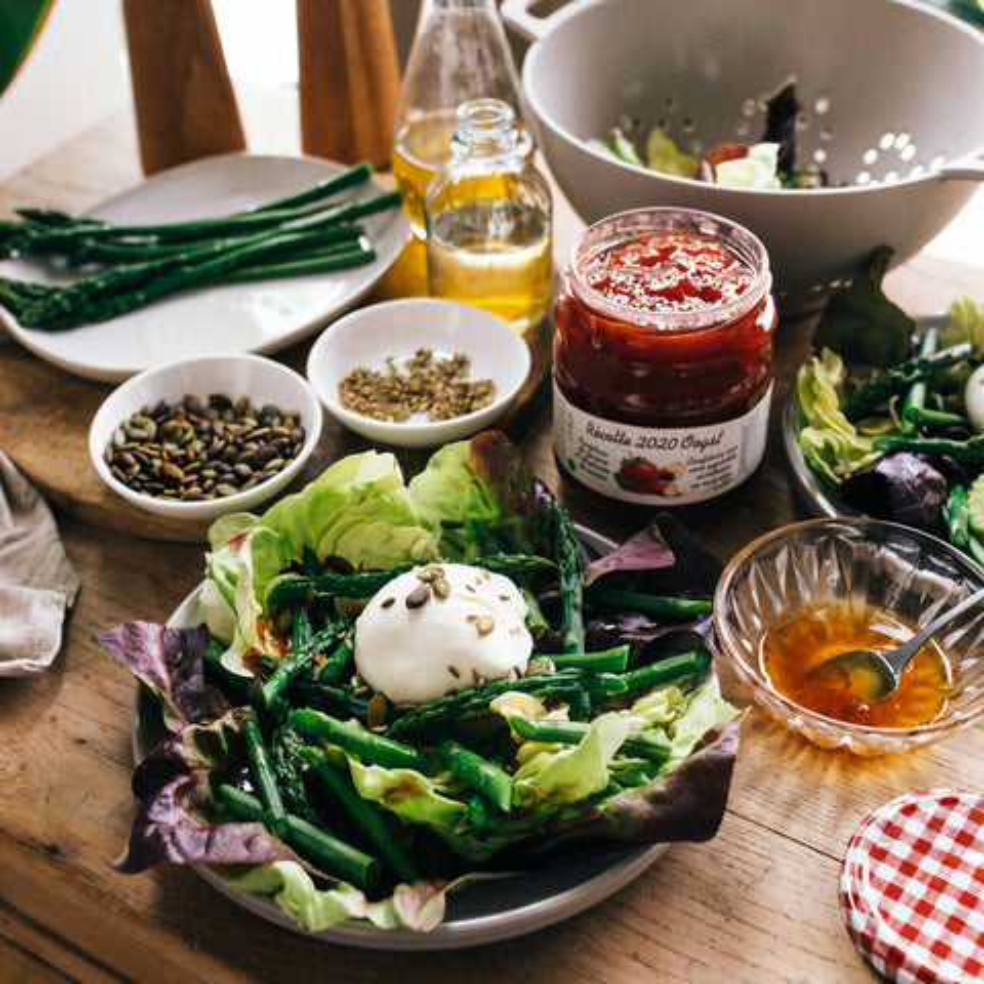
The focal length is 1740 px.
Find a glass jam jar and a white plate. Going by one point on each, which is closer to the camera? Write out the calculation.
Glass jam jar: at (663, 357), depth ≈ 60.3 cm
White plate: at (462, 907), depth ≈ 52.5 cm
Compare the depths: 52.5 < 60.3
Closer: white plate
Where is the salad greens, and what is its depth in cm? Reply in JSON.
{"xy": [454, 753], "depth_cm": 53.5}
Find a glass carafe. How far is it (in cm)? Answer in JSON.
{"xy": [490, 220], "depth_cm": 72.1}
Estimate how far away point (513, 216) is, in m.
0.723
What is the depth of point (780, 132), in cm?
74.4
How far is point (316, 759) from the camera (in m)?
0.546
